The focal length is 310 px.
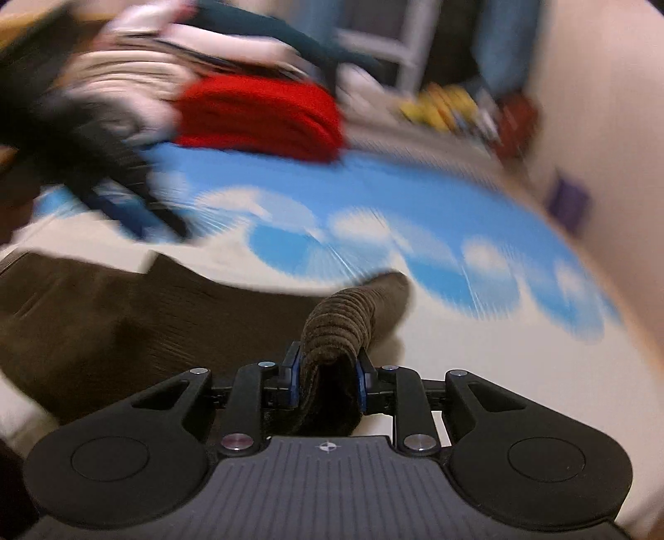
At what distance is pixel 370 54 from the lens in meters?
1.780

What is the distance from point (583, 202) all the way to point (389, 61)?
5.306 ft

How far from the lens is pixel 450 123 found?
1.372 meters

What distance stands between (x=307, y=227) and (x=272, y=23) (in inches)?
35.20

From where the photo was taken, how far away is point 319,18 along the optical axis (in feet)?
4.623

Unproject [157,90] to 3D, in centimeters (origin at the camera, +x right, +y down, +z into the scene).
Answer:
(-60.1, -67.2, 82.6)

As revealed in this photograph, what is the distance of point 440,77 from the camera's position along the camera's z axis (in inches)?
70.02

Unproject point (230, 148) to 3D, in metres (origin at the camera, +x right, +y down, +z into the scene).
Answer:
(-0.324, -0.443, 0.943)

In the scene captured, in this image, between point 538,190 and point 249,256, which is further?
point 538,190

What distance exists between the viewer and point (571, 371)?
394 millimetres

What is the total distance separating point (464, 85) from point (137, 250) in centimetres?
230.1

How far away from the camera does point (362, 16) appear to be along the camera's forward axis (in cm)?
160.0

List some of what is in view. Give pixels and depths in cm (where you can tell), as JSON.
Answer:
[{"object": "pants", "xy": [340, 320]}, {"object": "folded red garment", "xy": [261, 121], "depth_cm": 87.0}]

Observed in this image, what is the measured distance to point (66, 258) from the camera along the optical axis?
0.355 m

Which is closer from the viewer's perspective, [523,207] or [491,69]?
[523,207]

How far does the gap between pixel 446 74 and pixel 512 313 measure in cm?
206.5

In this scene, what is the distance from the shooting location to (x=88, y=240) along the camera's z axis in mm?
433
